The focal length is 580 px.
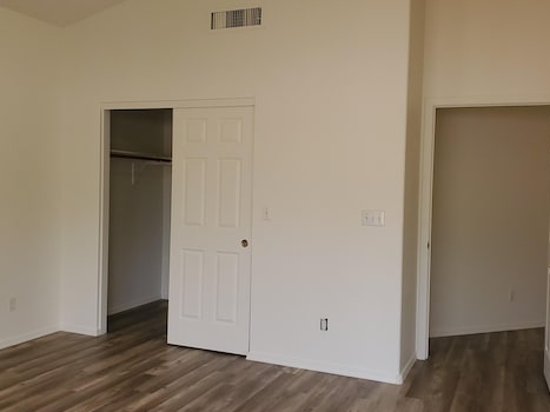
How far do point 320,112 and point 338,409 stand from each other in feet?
7.02

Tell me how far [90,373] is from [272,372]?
1361 millimetres

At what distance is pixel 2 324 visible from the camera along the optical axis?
486cm

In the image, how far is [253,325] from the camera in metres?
4.74

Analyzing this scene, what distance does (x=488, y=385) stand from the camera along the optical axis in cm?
431

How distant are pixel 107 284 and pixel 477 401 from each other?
357cm

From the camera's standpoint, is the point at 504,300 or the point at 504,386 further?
the point at 504,300

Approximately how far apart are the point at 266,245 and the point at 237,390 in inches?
45.6

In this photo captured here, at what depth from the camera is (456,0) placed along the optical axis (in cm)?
480

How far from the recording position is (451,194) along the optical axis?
229 inches

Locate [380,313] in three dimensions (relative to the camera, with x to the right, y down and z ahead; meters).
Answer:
(0.78, 0.80, 4.33)

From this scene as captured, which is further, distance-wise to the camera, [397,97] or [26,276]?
[26,276]

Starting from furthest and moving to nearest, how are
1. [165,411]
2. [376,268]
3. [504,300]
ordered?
[504,300] > [376,268] > [165,411]

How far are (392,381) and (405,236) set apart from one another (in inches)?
42.2

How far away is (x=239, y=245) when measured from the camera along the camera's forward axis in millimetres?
4852

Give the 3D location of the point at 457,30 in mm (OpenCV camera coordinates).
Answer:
(1490, -1438, 4793)

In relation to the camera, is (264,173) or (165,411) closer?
(165,411)

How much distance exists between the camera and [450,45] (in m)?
4.80

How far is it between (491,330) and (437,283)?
75 centimetres

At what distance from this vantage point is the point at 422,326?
4.97 m

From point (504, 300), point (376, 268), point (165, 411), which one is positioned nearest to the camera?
point (165, 411)

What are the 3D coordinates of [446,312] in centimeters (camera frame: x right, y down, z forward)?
(170, 105, 582)

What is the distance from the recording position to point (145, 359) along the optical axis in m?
4.70
